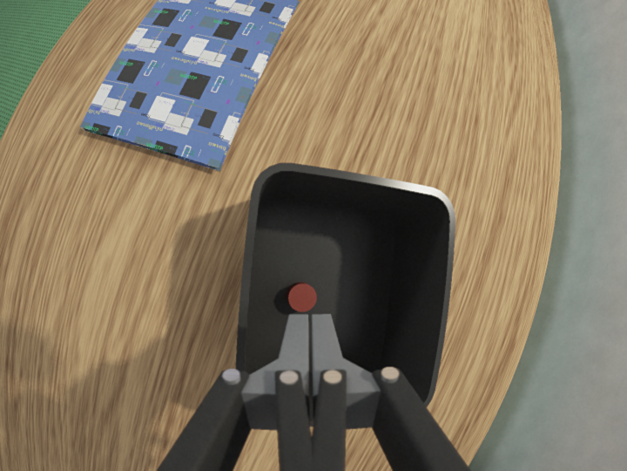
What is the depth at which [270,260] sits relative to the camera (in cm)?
20.2

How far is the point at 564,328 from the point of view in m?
0.291

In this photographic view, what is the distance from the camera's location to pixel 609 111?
286 millimetres

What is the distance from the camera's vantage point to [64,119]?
0.177 m

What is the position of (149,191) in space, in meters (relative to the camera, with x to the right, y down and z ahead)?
(-0.116, -0.031, 0.191)

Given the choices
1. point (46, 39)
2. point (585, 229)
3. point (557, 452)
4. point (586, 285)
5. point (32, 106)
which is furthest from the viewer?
point (46, 39)

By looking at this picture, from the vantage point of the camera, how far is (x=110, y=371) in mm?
176

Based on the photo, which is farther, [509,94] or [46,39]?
[46,39]

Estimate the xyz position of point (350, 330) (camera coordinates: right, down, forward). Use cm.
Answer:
(2.7, 6.8, 21.0)

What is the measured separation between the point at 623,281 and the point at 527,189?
7.31 inches

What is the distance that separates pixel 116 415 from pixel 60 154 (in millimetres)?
211

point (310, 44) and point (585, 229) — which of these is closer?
point (310, 44)

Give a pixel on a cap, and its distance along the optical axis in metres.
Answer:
[301,296], 0.192 metres

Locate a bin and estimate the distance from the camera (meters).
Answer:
[352, 268], 0.213 meters

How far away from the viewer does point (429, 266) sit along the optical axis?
0.554 feet

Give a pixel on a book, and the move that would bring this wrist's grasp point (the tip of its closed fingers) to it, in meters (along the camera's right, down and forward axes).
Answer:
(188, 76), offset (-0.092, -0.154, 0.085)

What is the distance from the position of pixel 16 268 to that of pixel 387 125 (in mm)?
333

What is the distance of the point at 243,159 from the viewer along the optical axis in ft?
0.674

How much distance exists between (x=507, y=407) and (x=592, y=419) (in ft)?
0.464

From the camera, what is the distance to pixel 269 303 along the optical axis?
0.200 meters
